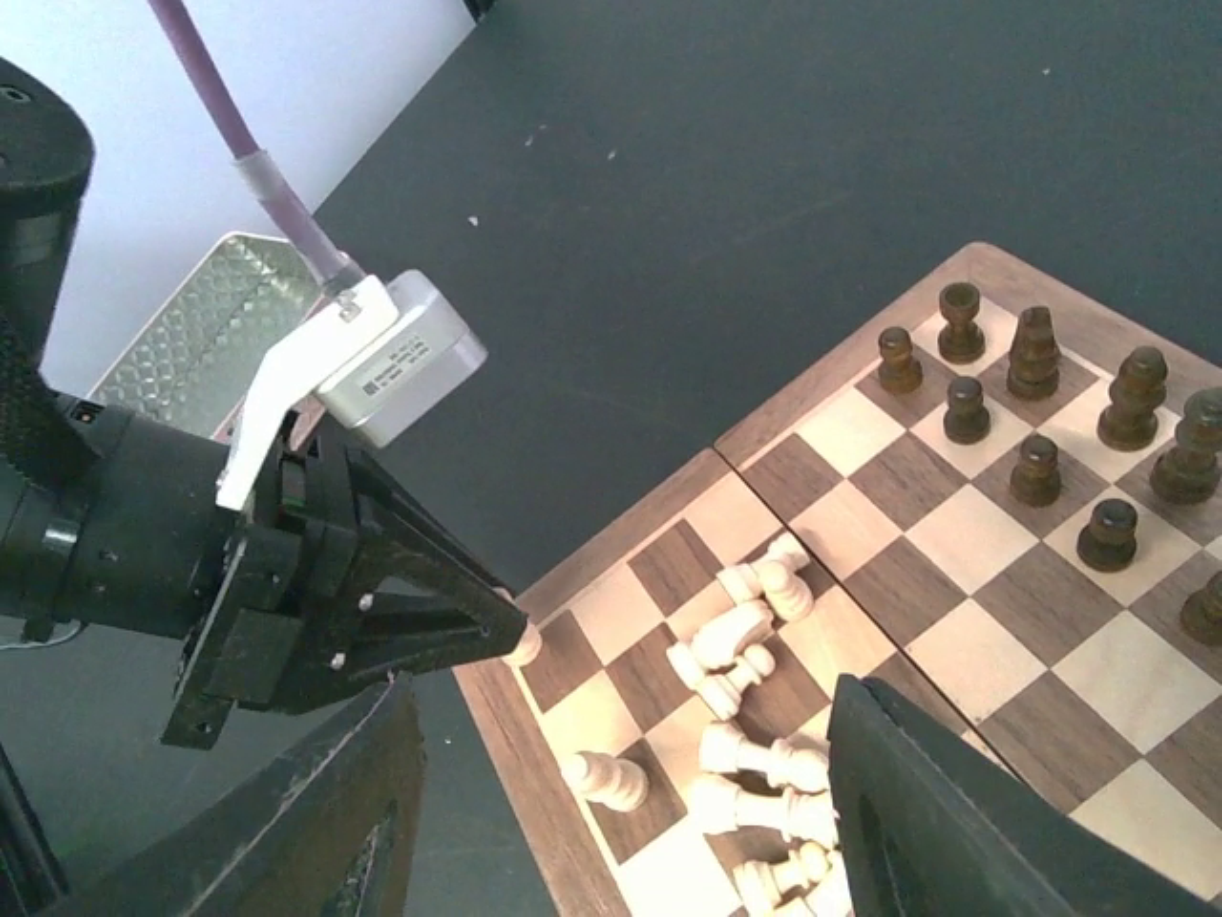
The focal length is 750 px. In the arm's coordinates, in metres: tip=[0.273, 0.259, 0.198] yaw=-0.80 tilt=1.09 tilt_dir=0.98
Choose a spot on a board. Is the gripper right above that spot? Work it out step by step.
Board: at (1066, 660)
Spot straight below the gripper: (826, 855)
Offset right in the image ≈ 0.077 m
Offset up in the image ≈ 0.049 m
Image right, in the arm's axes = (cos(yaw), sin(yaw)) = (cos(-0.80), sin(-0.80)) = (0.697, -0.717)
Image up, in the arm's axes = (-sin(yaw), cos(yaw)) = (0.717, 0.697)
Move = offset right · image right + offset up · image up = 0.077 · (0.697, -0.717) + 0.049 · (0.717, 0.697) = (0.089, -0.021) m
Goal = tip + move = (0.273, 0.259) + (0.089, -0.021) = (0.362, 0.238) m
Distance to move = √(0.089² + (-0.021)²) = 0.091 m
Lined up (within 0.02 m)? 0.091 ≥ 0.02, so no
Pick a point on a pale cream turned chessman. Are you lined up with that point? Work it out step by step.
Pale cream turned chessman: at (600, 778)
Spot straight below the gripper: (826, 855)
Offset right in the image ≈ -0.065 m
Offset up in the image ≈ 0.022 m
Image right, in the arm's axes = (cos(yaw), sin(yaw)) = (cos(-0.80), sin(-0.80)) = (0.697, -0.717)
Image up, in the arm's axes = (-sin(yaw), cos(yaw)) = (0.717, 0.697)
Move = offset right · image right + offset up · image up = -0.065 · (0.697, -0.717) + 0.022 · (0.717, 0.697) = (-0.030, 0.062) m
Goal = tip + move = (0.273, 0.259) + (-0.030, 0.062) = (0.243, 0.321) m
Distance to move = √((-0.030)² + 0.062²) = 0.069 m
Lined up (within 0.02 m)? 0.069 ≥ 0.02, so no
